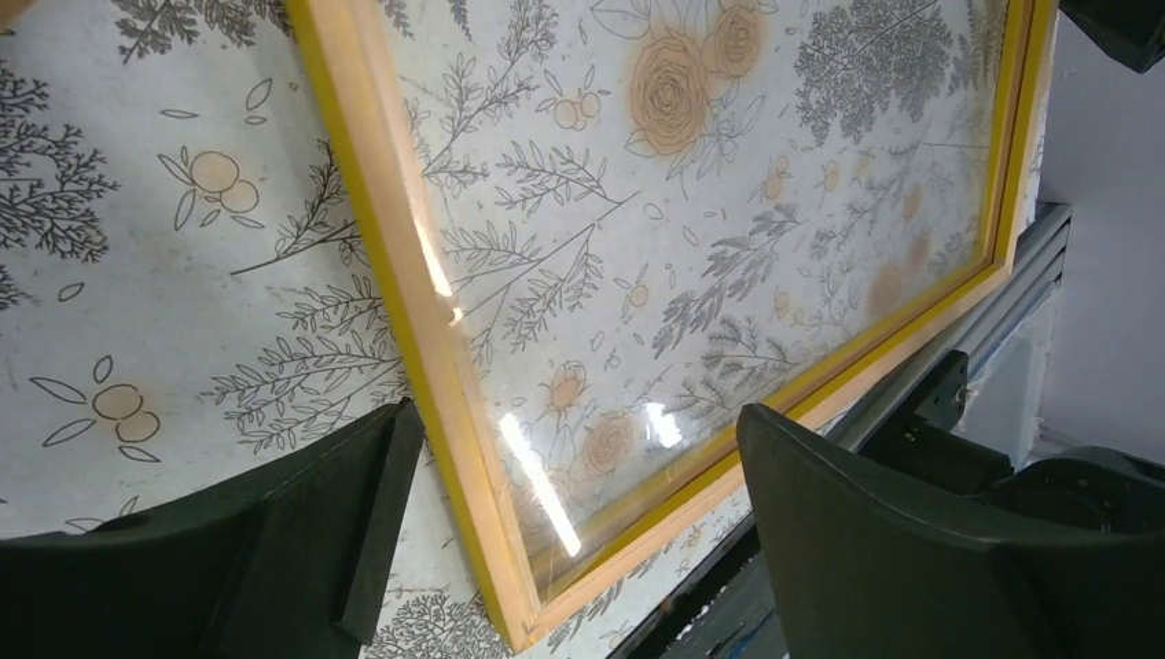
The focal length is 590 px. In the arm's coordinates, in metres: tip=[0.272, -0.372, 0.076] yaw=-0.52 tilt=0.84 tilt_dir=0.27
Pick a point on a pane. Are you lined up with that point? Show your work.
Pane: at (705, 158)
Spot straight below the gripper: (462, 346)
Error right in the image ≈ 0.110 m
Error up in the image ≈ 0.059 m
Image right, in the arm's axes = (cos(yaw), sin(yaw)) = (cos(-0.52), sin(-0.52)) = (0.868, -0.497)
Image up, in the arm's axes = (-sin(yaw), cos(yaw)) = (0.497, 0.868)
Move = error right · image right + error up · image up = 0.110 · (0.868, -0.497) + 0.059 · (0.497, 0.868) = (0.125, -0.003) m
Goal = tip + move = (0.272, -0.372) + (0.125, -0.003) = (0.397, -0.375) m
Distance to move = √(0.125² + (-0.003)²) = 0.125 m
Lined up (within 0.02 m)? 0.125 ≥ 0.02, so no
